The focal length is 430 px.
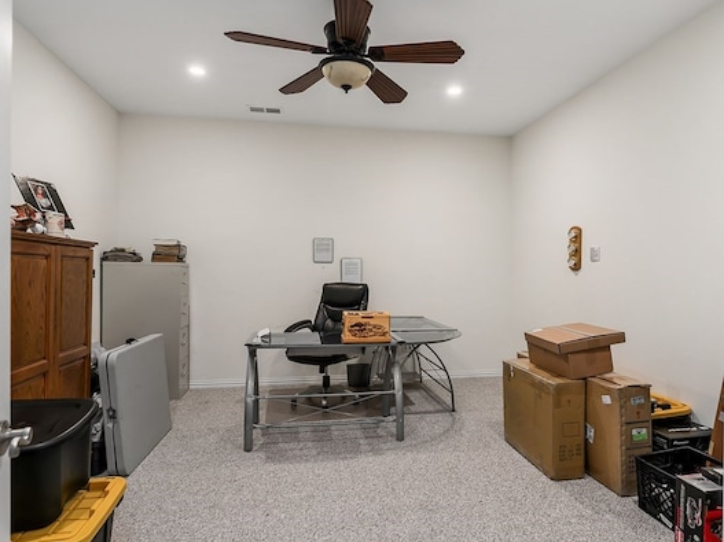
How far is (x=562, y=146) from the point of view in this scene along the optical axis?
4.02 meters

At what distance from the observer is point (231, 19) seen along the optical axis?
2.79 meters

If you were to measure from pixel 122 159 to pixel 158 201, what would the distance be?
21.1 inches

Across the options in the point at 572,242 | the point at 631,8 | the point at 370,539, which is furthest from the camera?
the point at 572,242

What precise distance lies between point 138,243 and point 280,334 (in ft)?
7.12

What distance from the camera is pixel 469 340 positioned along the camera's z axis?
5033 millimetres

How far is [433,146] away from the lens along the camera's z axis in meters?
4.96

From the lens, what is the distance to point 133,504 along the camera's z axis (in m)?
2.39

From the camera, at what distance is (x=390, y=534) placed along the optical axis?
207 centimetres

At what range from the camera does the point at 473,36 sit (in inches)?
114

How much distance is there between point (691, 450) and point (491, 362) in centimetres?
285

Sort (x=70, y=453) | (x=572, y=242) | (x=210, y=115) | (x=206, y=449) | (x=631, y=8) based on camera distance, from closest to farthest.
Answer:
(x=70, y=453) → (x=631, y=8) → (x=206, y=449) → (x=572, y=242) → (x=210, y=115)

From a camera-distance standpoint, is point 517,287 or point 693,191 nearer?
point 693,191

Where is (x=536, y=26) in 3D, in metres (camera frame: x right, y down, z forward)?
(1.17, -1.63, 2.74)

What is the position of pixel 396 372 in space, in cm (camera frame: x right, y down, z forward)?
(26, 76, 320)

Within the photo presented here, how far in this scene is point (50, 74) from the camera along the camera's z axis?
3313mm

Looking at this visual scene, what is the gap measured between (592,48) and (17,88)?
398 centimetres

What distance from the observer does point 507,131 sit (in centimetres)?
486

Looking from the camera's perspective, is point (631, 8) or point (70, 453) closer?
point (70, 453)

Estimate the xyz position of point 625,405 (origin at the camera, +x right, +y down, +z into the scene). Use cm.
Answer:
(146, 74, 228)

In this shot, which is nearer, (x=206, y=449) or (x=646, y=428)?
(x=646, y=428)

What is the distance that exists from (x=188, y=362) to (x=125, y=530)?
2617mm

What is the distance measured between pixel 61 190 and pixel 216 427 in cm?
225
